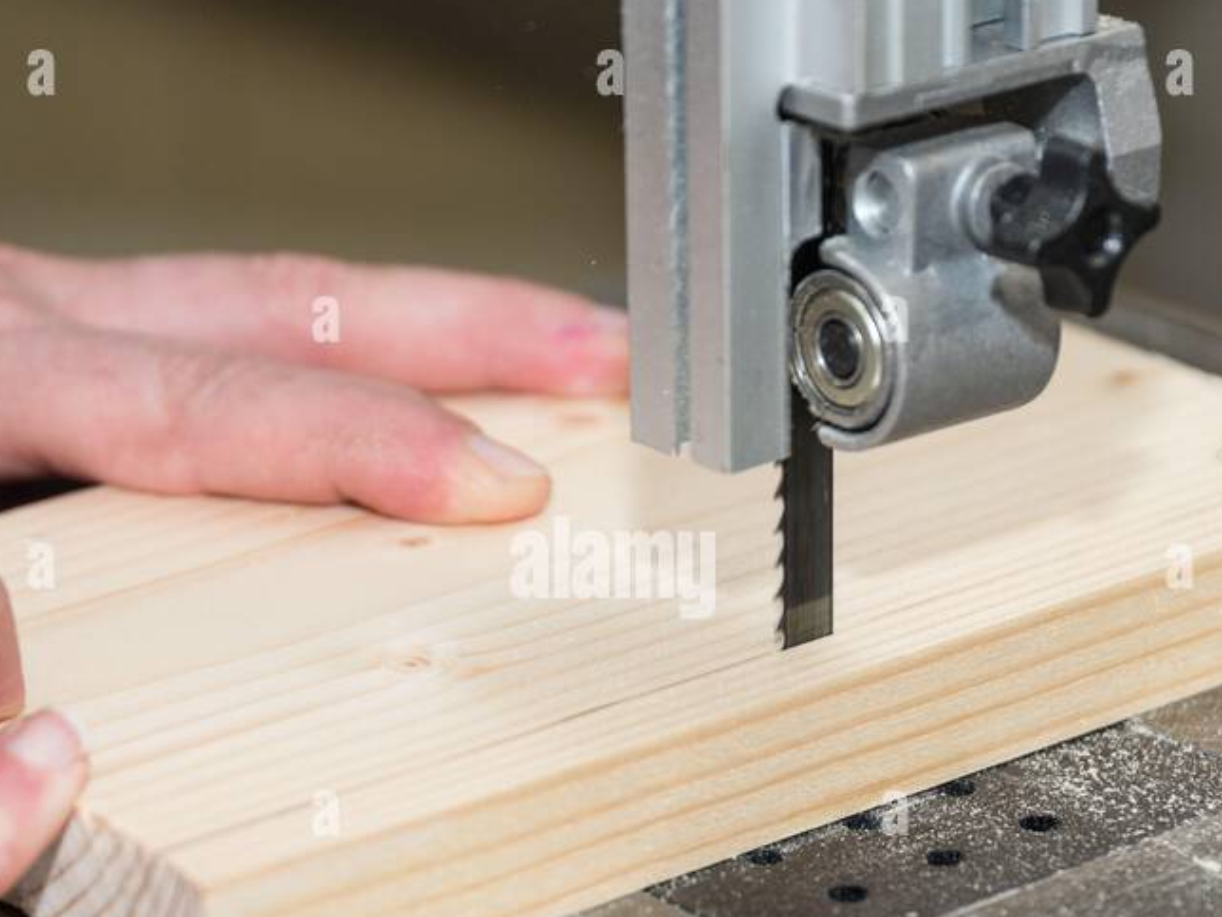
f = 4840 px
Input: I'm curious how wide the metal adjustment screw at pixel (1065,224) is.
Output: 1.0 inches
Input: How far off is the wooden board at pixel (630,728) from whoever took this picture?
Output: 36.8 inches
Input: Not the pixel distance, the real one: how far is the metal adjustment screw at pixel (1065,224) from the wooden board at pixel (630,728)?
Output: 5.4 inches
